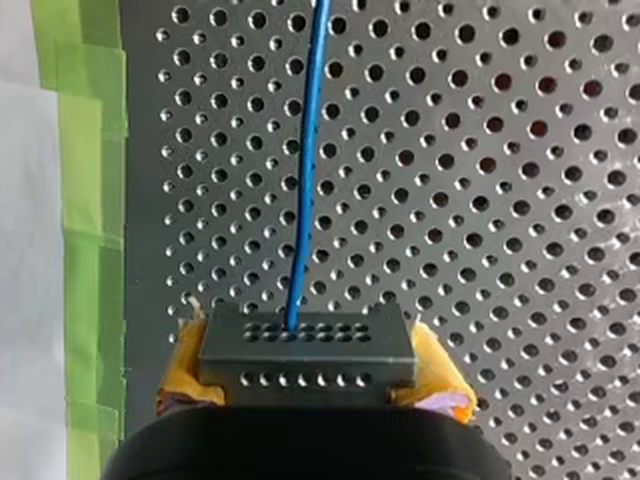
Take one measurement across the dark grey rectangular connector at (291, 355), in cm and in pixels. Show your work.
True size ≈ 4.0 cm
Endpoints: (201, 355), (413, 355)
Apparent size = 413 - 201 = 212 px
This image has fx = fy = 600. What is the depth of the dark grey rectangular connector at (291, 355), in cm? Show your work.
Distance = focal length × true size / apparent size = 600 × 4.0 / 212 = 11.3 cm
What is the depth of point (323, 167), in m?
0.319
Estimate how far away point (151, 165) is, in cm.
34.0
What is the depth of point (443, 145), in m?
0.303
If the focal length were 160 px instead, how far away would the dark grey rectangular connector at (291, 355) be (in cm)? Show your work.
Distance = focal length × true size / apparent size = 160 × 4.0 / 212 = 3.0 cm
